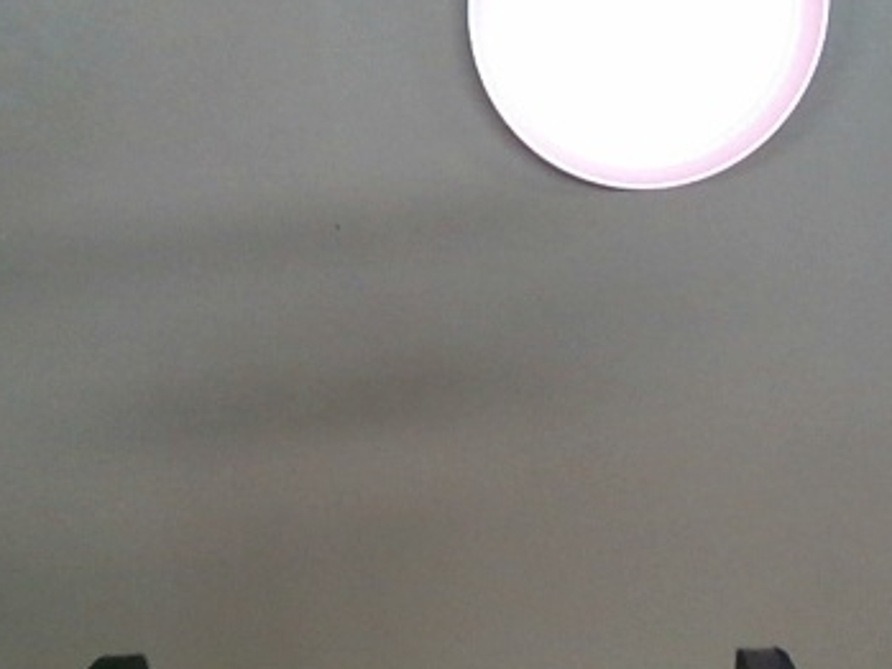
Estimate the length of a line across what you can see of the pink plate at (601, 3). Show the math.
True span ≈ 19.7 cm
Endpoints: (469, 3), (826, 3)
Span in the image = 826 - 469 = 357 px
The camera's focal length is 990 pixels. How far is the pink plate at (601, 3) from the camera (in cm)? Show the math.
Depth = focal length * true span / span in the image = 990 * 19.7 / 357 = 54.6 cm
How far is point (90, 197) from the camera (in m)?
0.61
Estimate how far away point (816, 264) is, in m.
0.59
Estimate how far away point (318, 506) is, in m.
0.65
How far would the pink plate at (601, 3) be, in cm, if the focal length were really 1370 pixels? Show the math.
Depth = focal length * true span / span in the image = 1370 * 19.7 / 357 = 75.6 cm
